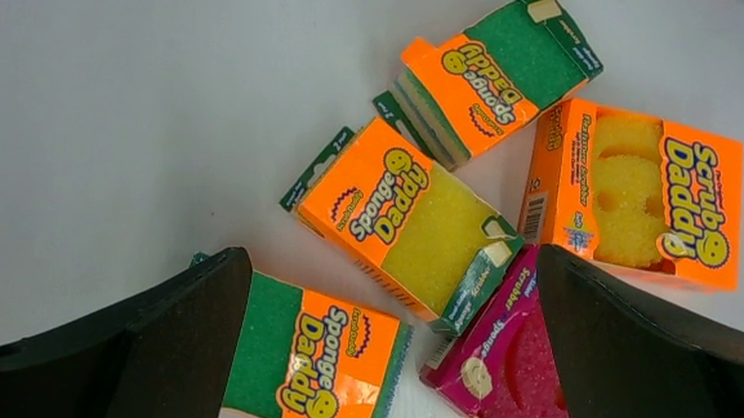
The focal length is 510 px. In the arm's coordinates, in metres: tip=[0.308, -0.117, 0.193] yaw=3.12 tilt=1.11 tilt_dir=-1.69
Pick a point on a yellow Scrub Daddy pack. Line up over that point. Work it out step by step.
Yellow Scrub Daddy pack: at (372, 194)
Going straight down, the gripper lands at: (340, 287)
Error right in the picture: about 0.012 m
Error up in the picture: about 0.050 m
Picture right, in the arm's axes = (cos(yaw), sin(yaw)) = (cos(3.12), sin(3.12)) = (-1.000, 0.022)
Picture up, in the arm's axes = (-sin(yaw), cos(yaw)) = (-0.022, -1.000)
Move = error right * picture right + error up * picture up = 0.012 * (-1.000, 0.022) + 0.050 * (-0.022, -1.000) = (-0.013, -0.050) m
Goal = tip + move = (0.308, -0.117) + (-0.013, -0.050) = (0.295, -0.167) m
Distance to move = sqrt((-0.013)^2 + (-0.050)^2) = 0.052 m
Lined up already (within 0.02 m)? 0.052 >= 0.02, so no
